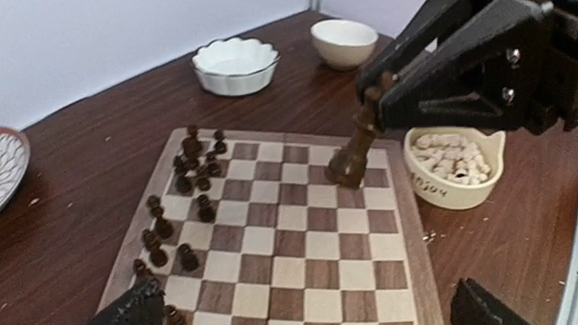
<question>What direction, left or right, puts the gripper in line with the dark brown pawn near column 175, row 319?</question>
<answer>Left</answer>
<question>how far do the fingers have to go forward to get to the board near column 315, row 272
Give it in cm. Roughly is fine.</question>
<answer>15 cm</answer>
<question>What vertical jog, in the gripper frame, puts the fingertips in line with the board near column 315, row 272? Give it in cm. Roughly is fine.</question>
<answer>15 cm down</answer>
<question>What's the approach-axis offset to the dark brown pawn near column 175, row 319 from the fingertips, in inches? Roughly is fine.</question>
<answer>3 in</answer>
